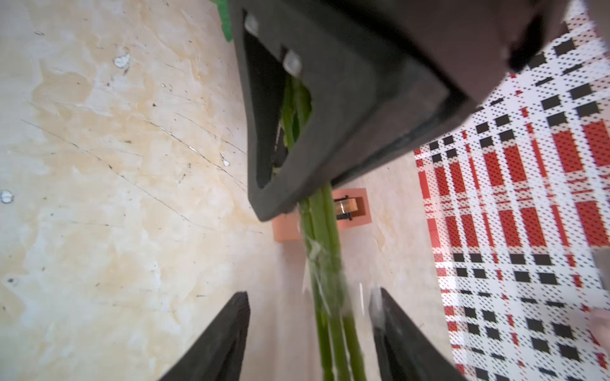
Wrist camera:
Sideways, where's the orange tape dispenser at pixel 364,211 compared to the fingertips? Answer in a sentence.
The TCP must translate sideways to align with the orange tape dispenser at pixel 364,211, by 7.2cm right.
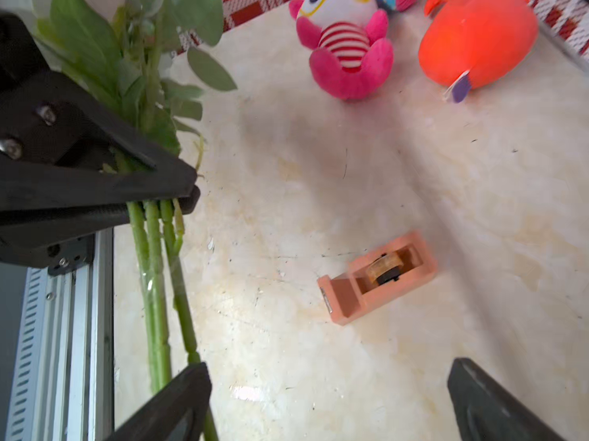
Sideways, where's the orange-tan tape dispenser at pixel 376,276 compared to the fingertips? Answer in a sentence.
The TCP must translate sideways to align with the orange-tan tape dispenser at pixel 376,276, by 4.8cm right.
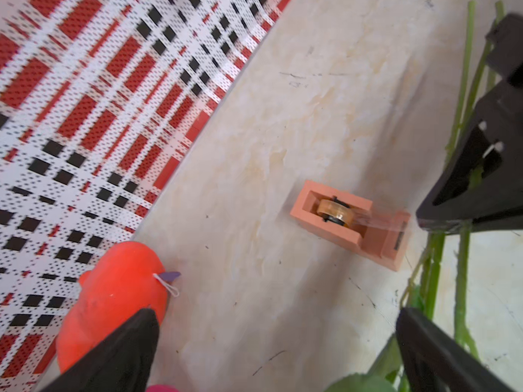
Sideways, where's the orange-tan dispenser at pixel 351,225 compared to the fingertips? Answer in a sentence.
The TCP must translate sideways to align with the orange-tan dispenser at pixel 351,225, by 7.8cm right.
